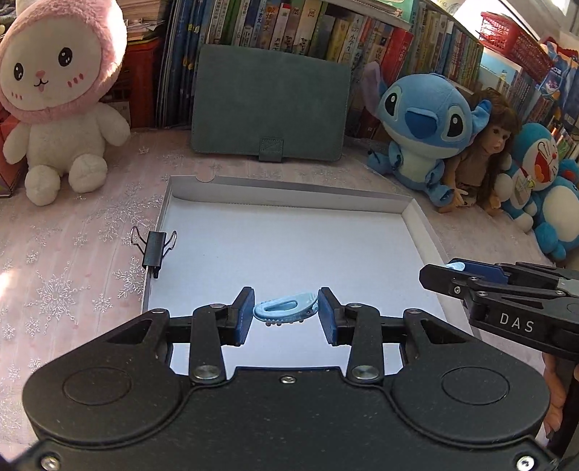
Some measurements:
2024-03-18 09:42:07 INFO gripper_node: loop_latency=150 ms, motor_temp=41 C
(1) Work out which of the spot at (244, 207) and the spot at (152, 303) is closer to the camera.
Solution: spot at (152, 303)
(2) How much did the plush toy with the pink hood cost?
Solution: The photo doesn't show the price of that plush toy, so I can't tell.
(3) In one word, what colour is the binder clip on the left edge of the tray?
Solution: Black
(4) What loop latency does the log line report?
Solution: 150 ms
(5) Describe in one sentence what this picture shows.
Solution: A black gripper is positioned over a white tray on a patterned tabletop, with plush toys, a doll and rows of books behind it and another black gripper device at the right.
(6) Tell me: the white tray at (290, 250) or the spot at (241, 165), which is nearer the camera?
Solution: white tray at (290, 250)
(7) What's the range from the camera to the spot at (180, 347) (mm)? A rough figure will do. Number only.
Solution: 173
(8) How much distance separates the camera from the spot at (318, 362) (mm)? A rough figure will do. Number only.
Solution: 197
